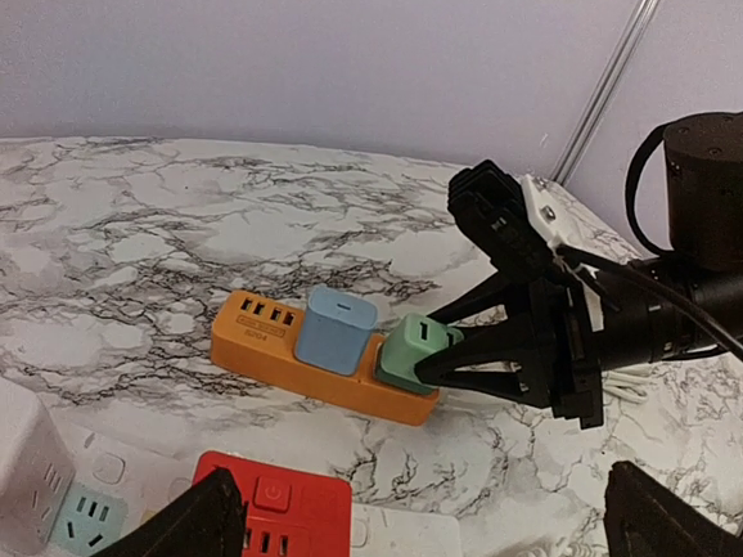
Prompt: fingertips to the green plug at x=418, y=337 under 6.5 cm? Return a boolean.
Response: false

Prompt: Which way should I jog the tool to line it up with the adapter at x=255, y=331, left or right? Tell me briefly.
Response: Left, I think.

Prompt: how much further does the gripper need to advance to be level with the adapter at x=255, y=331
(Unit: centimeters) Roughly is fine. Tell me briefly.
Response: Close to 17 cm.

